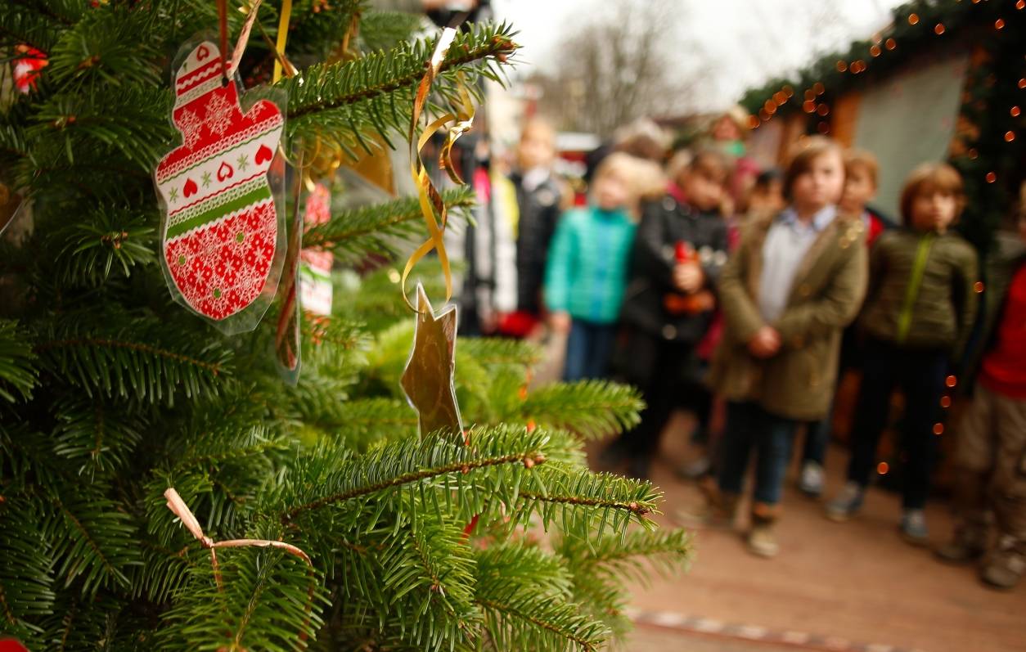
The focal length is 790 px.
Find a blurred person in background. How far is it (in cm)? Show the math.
Position in the image: (785, 333)
Opposite edges: (748, 549), (825, 140)
Span in the image = sqrt((825 - 748)^2 + (549 - 140)^2) = 416 px
Real span: about 115.5 cm
Depth = focal length * real span / span in the image = 790 * 115.5 / 416 = 219.3 cm
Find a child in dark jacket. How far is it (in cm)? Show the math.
Position in the image: (910, 339)
Opposite edges: (901, 532), (941, 166)
Span in the image = sqrt((941 - 901)^2 + (532 - 166)^2) = 368 px
Real span: about 116.2 cm
Depth = focal length * real span / span in the image = 790 * 116.2 / 368 = 249.5 cm
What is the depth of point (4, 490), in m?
0.561
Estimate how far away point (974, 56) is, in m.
2.225
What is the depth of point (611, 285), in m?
2.837
